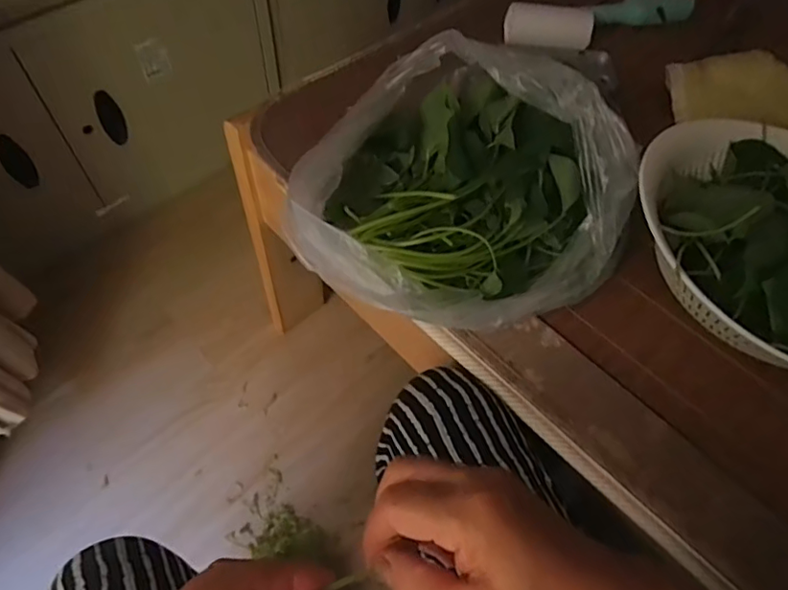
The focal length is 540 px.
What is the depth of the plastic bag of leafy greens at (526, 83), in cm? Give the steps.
Edges: (287, 181), (636, 178)
True span ≈ 29.9 cm
Apparent span = √((636 - 287)² + (181 - 178)²) = 349 px
Depth = focal length × true span / apparent span = 540 × 29.9 / 349 = 46.3 cm
